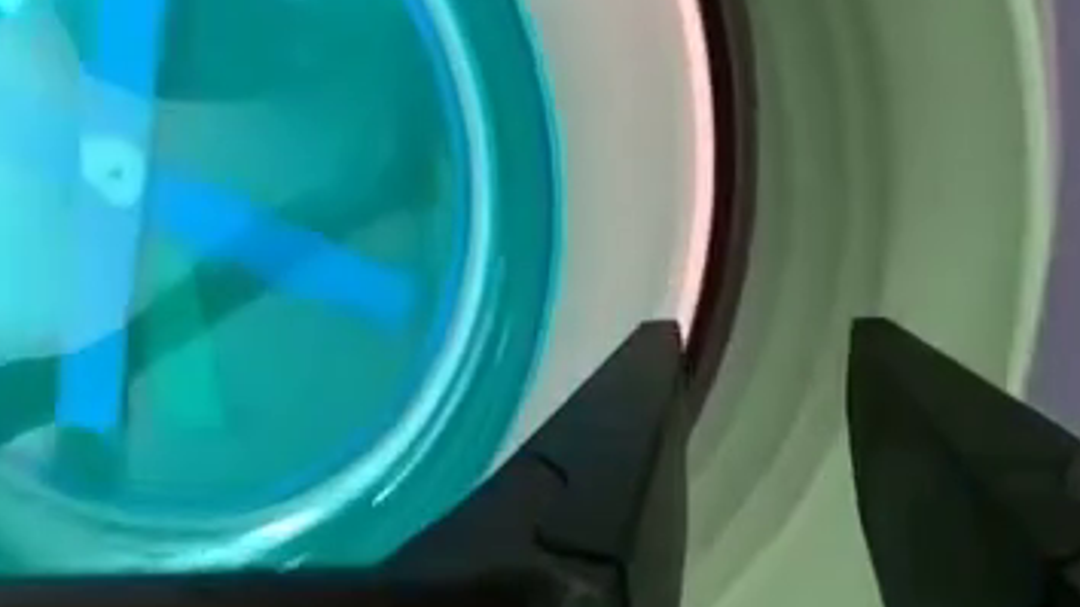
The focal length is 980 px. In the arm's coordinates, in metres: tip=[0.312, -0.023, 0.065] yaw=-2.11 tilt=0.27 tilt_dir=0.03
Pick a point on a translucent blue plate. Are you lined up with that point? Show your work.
Translucent blue plate: pixel (117, 129)
Spot straight below the gripper: (777, 288)
Offset right in the image ≈ -0.116 m
Offset up in the image ≈ 0.026 m
Image right, in the arm's axes = (cos(yaw), sin(yaw)) = (cos(-2.11), sin(-2.11)) = (-0.513, -0.858)
Image up, in the arm's axes = (-sin(yaw), cos(yaw)) = (0.858, -0.513)
Move = offset right × image right + offset up × image up = -0.116 × (-0.513, -0.858) + 0.026 × (0.858, -0.513) = (0.082, 0.086) m
Target = tip + move = (0.312, -0.023) + (0.082, 0.086) = (0.394, 0.063) m
Length of the move = √(0.082² + 0.086²) = 0.119 m
Lined up (within 0.02 m)? 0.119 ≥ 0.02, so no
